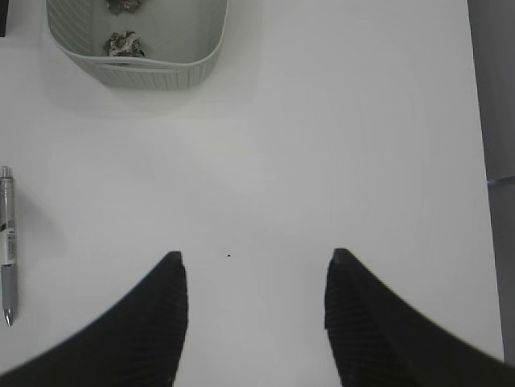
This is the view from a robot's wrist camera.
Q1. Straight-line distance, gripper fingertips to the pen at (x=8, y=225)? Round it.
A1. The gap is 14 in.

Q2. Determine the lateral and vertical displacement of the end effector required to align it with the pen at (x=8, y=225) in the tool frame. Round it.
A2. You'd move 9 in left and 5 in down.

